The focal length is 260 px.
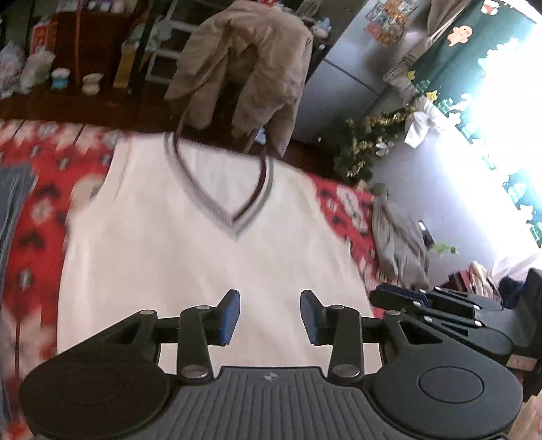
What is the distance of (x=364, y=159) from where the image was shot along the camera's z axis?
4.876 feet

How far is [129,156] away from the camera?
331 millimetres

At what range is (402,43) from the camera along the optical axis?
1.119 m

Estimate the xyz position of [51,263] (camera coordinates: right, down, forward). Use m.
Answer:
(-0.235, 0.042, 0.197)

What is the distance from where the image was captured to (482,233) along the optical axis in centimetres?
88.4

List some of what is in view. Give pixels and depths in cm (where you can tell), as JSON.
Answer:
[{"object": "crumpled grey garment", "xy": [399, 237], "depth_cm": 53.7}, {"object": "red patterned cloth", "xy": [40, 189]}, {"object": "beige jacket", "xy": [244, 65], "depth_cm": 87.2}, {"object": "blue-grey garment", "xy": [9, 202]}, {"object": "white sleeveless V-neck vest", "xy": [202, 258], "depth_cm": 29.6}]

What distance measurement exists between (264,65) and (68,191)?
80.0cm

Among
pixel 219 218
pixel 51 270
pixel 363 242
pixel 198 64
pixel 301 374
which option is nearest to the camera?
pixel 301 374

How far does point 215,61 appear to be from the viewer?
83.0 cm

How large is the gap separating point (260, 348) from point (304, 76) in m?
0.983

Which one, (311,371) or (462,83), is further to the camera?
(462,83)

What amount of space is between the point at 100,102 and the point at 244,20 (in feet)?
3.048

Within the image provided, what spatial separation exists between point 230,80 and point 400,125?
0.987 m

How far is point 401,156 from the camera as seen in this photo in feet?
4.450

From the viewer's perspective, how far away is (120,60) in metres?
1.077

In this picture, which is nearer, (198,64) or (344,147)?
(198,64)

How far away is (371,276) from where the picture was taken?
1.454ft

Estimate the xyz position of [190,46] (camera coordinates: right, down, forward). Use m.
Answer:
(-0.293, -0.651, 0.758)
